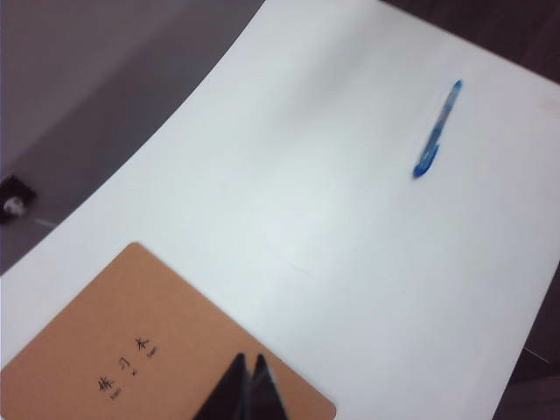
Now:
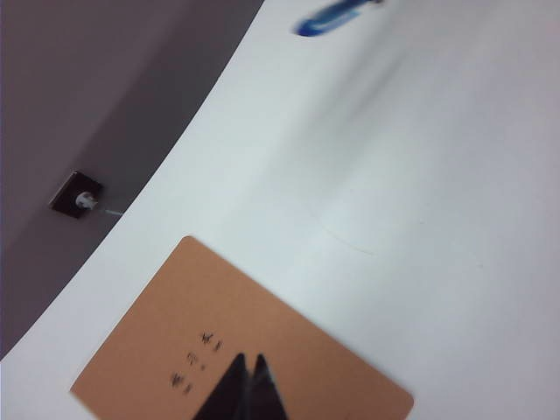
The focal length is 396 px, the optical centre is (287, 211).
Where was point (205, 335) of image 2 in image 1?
[140, 340]
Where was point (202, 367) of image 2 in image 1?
[133, 373]
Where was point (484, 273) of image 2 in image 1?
[404, 298]
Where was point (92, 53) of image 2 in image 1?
[52, 60]
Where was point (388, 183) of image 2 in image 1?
[329, 212]
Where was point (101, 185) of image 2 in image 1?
[34, 193]
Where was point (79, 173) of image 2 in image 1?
[13, 177]
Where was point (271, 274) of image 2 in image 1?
[214, 285]
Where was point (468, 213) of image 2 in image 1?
[394, 245]
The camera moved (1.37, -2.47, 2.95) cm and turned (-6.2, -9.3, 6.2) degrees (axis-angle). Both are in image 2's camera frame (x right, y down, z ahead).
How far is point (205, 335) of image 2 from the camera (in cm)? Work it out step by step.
Match in image 1: (140, 340)
Lens distortion: small
Corrected for the turn = (140, 340) rotated by (6.2, 9.3, -6.2) degrees = (224, 300)
Shift in y = 300 - 335 = -35 px
Pixels from centre = 300 - 211 = 89 px
Depth = (focal length · move down - pixels from centre · move ahead) / shift = (396 · (-2.47) - 89 · 2.95) / (-35) = (-978.12 - 262.55) / (-35) = -1240.67 / (-35) = 35.4 cm
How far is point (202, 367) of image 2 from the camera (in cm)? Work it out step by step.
Match in image 1: (133, 373)
Lens distortion: small
Corrected for the turn = (133, 373) rotated by (6.2, 9.3, -6.2) degrees = (222, 330)
Shift in y = 330 - 367 = -37 px
Pixels from centre = 330 - 211 = 119 px
Depth = (focal length · move down - pixels from centre · move ahead) / shift = (396 · (-2.47) - 119 · 2.95) / (-37) = (-978.12 - 351.05) / (-37) = -1329.17 / (-37) = 35.9 cm
